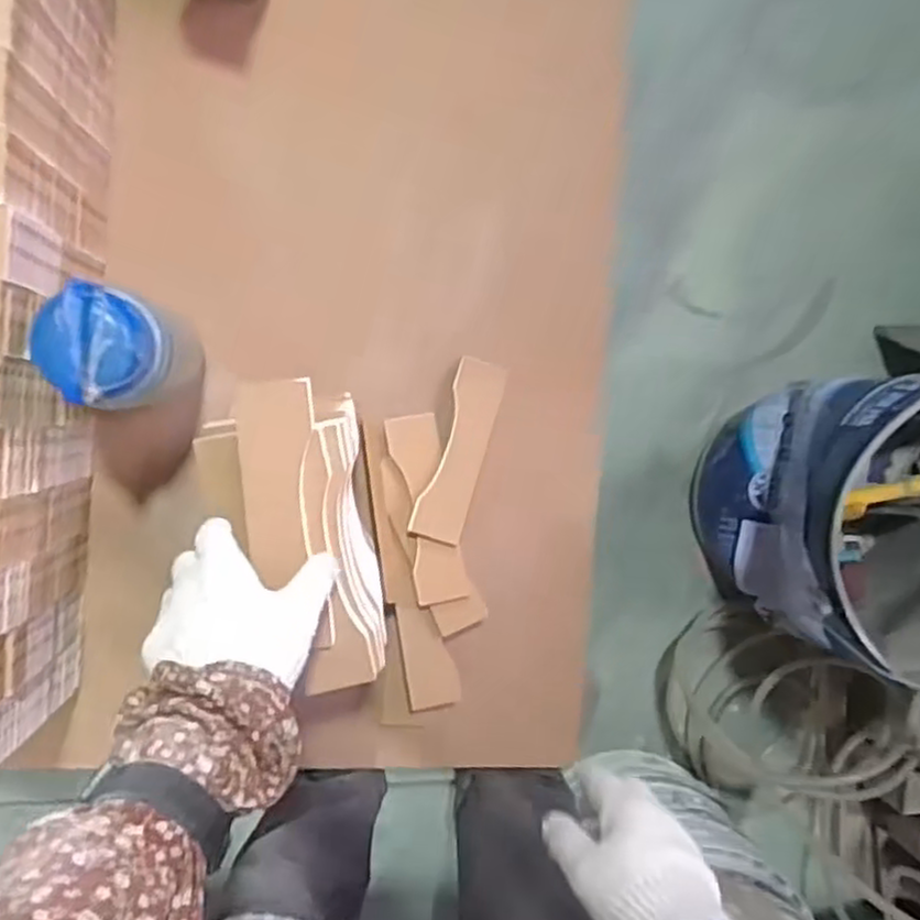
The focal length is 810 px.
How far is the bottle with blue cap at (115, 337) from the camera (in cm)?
67.1
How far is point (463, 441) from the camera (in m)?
0.83
